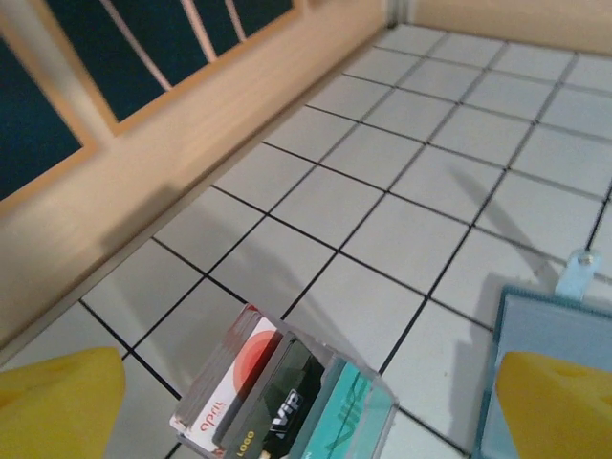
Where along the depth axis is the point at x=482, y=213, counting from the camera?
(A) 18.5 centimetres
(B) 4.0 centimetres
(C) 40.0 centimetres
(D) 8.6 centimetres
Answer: (C)
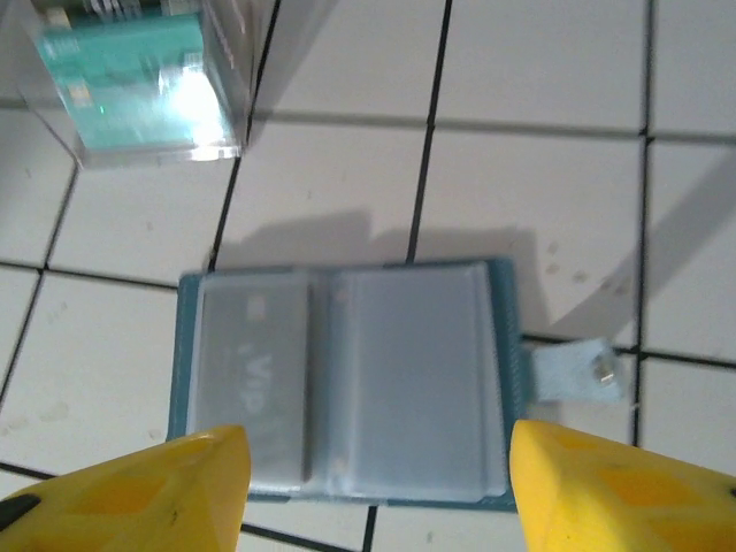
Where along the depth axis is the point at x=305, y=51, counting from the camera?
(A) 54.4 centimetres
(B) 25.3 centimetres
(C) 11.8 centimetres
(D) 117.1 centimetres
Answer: (B)
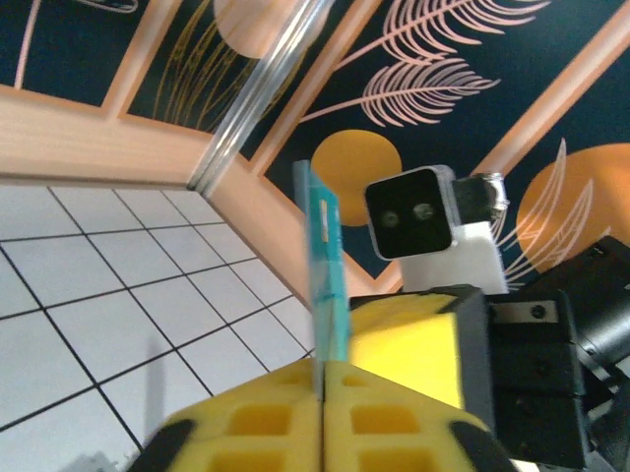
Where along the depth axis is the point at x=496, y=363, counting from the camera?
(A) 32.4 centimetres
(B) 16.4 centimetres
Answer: (B)
